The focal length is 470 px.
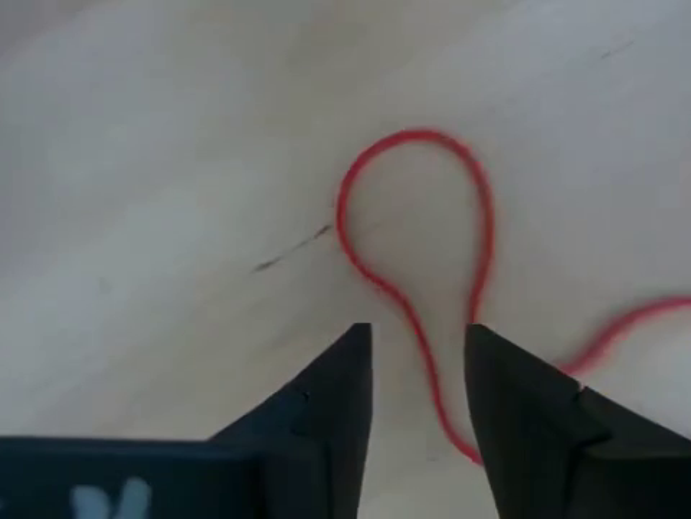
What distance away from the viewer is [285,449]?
0.044 m

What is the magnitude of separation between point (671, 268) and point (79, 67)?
0.156 meters

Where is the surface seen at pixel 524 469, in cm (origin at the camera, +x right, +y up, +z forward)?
(2.8, -3.3, 7.1)

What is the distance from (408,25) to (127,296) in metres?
0.097

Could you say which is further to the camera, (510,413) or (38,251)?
(38,251)

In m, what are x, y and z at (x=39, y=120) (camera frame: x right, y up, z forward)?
(-0.075, 0.034, 0.116)

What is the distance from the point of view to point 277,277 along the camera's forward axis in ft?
0.386

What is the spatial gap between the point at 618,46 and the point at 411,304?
0.082 metres

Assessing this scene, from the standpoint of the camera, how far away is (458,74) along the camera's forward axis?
11.3cm

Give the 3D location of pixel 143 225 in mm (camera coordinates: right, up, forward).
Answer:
(-50, 8, 117)

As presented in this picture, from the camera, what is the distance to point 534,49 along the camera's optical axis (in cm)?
11.3

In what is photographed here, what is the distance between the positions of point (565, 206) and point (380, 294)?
5.1 centimetres

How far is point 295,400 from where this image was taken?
0.069 meters

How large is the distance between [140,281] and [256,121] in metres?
0.049

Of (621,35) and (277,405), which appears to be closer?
(277,405)

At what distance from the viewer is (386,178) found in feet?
0.379

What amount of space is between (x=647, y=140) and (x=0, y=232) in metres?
0.163

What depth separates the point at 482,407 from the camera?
9.0 cm

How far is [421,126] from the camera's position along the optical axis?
114mm

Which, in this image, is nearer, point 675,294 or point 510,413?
point 510,413

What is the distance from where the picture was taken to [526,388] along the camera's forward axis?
71 millimetres
